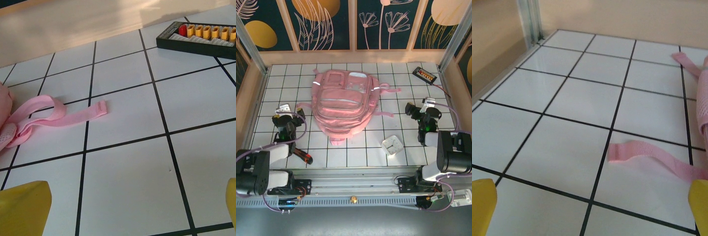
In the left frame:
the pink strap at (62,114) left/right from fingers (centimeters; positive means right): -10
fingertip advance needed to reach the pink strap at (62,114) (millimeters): 194
